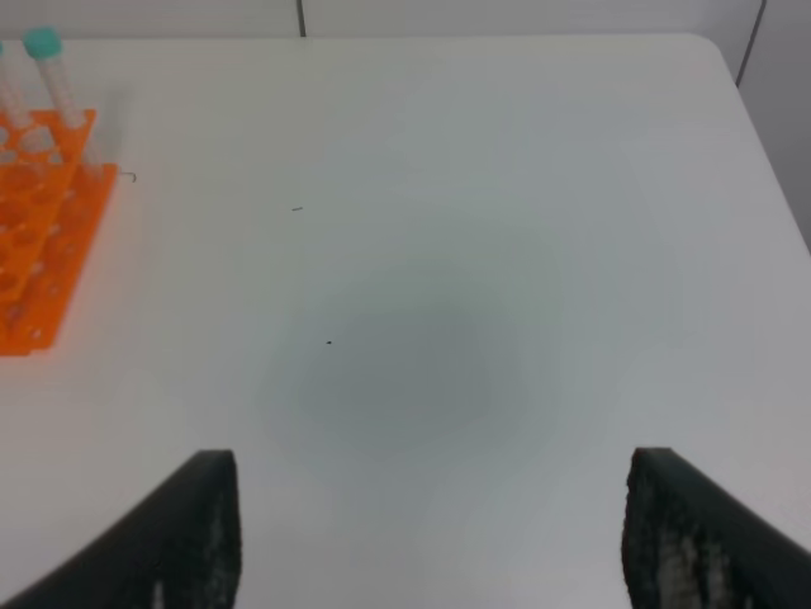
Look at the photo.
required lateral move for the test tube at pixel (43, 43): left
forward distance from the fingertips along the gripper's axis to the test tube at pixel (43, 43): 15 inches
